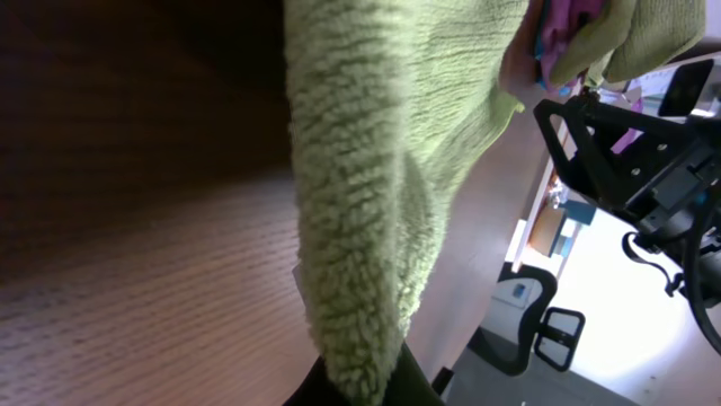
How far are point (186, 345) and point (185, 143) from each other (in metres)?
0.06

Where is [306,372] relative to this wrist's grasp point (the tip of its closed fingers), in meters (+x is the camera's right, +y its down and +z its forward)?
(-0.027, 0.051, 0.087)

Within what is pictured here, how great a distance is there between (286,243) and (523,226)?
3.672ft

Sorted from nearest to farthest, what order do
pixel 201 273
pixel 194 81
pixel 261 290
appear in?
pixel 194 81 < pixel 201 273 < pixel 261 290

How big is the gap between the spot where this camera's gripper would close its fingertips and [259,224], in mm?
48

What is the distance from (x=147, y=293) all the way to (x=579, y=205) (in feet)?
5.48

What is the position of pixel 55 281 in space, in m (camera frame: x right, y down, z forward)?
(-0.062, 0.016, 0.073)

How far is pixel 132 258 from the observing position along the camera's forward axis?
85 mm

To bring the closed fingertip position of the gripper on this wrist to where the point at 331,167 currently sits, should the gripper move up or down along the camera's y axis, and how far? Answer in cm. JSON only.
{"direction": "up", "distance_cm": 4.1}

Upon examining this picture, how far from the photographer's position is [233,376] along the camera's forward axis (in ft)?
0.43

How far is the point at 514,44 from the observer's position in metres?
0.31

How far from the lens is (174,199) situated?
8.9cm

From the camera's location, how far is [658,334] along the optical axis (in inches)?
115.62

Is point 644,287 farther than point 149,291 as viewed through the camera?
Yes

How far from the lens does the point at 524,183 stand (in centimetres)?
71.4

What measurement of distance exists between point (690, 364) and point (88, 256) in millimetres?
4053

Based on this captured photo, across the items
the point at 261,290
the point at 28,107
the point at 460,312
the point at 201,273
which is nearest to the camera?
the point at 28,107

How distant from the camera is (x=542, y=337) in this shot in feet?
5.58

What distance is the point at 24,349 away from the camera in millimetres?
72

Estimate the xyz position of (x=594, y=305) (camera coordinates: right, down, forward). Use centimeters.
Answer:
(198.6, 87.2, 312.1)

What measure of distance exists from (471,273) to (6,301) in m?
0.52

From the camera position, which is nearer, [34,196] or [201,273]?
[34,196]

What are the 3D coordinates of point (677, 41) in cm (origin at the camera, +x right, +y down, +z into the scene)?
(28.1, -14.5, 32.4)

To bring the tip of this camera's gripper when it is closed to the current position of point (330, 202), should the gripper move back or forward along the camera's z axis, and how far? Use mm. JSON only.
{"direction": "back", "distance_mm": 19}

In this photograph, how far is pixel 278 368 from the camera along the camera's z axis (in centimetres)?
15.8

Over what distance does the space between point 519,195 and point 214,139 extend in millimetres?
724

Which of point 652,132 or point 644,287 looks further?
point 644,287
